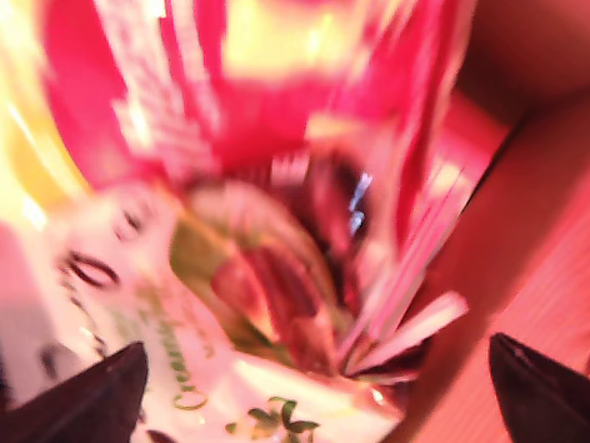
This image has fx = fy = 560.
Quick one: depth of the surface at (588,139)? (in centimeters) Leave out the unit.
21.4
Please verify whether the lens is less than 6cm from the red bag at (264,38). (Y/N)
N.
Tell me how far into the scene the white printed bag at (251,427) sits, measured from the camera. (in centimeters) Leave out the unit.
13.5
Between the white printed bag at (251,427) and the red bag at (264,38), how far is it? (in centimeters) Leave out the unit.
9.3
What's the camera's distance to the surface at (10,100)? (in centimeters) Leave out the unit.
14.7
